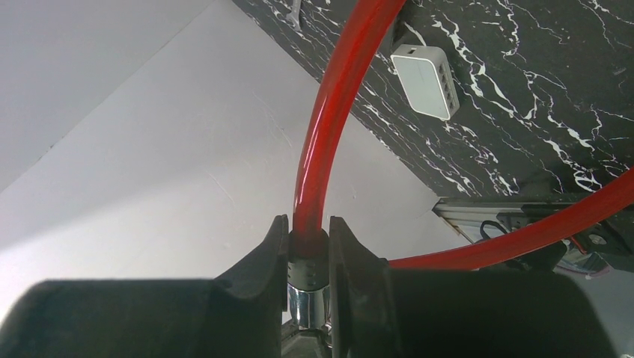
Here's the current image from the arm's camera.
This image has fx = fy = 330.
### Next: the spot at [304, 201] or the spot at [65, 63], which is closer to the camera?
The spot at [304, 201].

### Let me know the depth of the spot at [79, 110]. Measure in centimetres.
71.1 cm.

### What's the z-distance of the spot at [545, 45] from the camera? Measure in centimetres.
28.9 cm.

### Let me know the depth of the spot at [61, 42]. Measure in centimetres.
67.2 cm.

